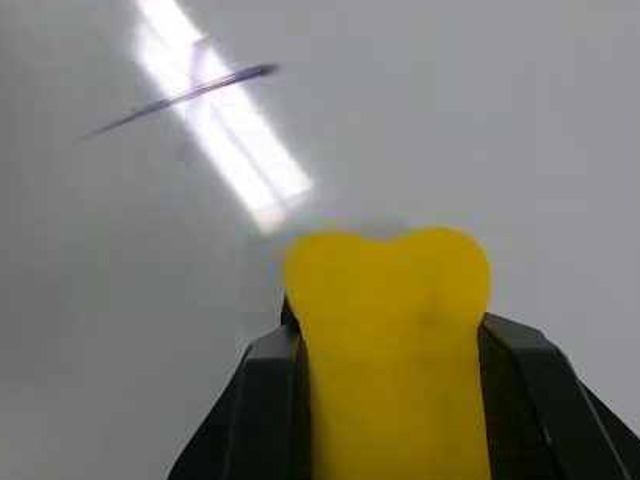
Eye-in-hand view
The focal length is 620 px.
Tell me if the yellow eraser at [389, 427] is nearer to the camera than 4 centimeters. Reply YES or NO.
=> NO
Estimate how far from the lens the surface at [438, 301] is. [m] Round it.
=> 0.09 meters
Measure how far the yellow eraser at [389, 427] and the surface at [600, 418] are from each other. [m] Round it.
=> 0.03 meters
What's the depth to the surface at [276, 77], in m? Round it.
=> 0.15 meters
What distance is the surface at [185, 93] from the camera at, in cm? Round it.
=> 14 centimeters
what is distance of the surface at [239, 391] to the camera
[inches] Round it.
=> 3 inches
